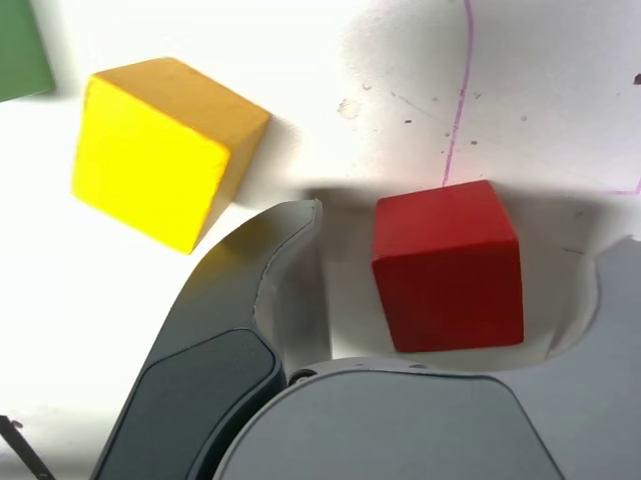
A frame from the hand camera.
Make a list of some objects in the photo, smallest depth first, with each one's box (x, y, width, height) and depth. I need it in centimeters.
yellow cube: [72, 58, 197, 195], 10.4 cm
red cube: [373, 181, 151, 171], 10.5 cm

